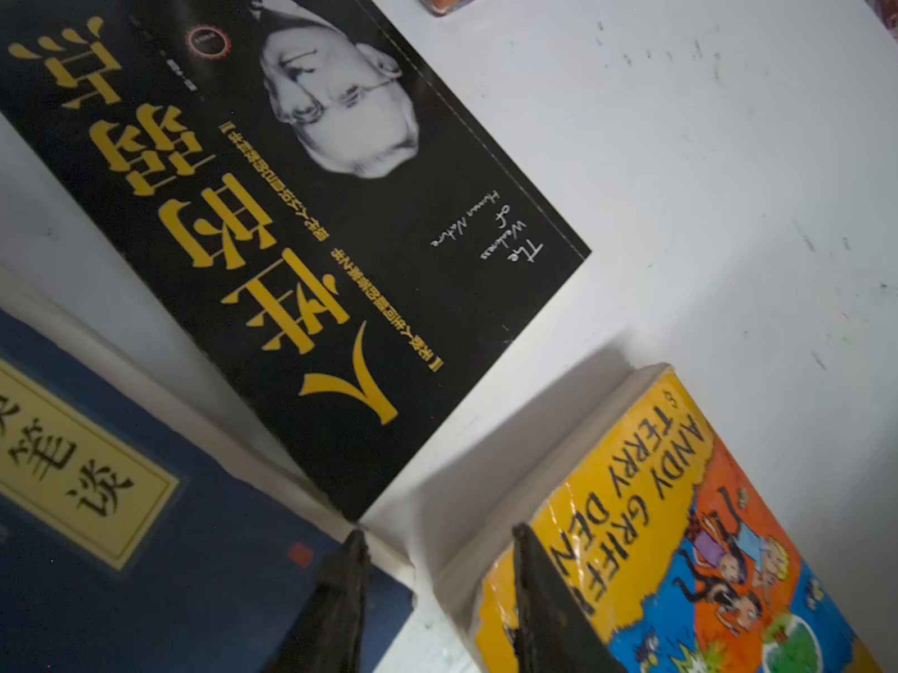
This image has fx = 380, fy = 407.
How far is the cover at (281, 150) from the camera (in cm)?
16.4
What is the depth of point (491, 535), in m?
0.141
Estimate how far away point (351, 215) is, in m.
0.152
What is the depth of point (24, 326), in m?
0.122
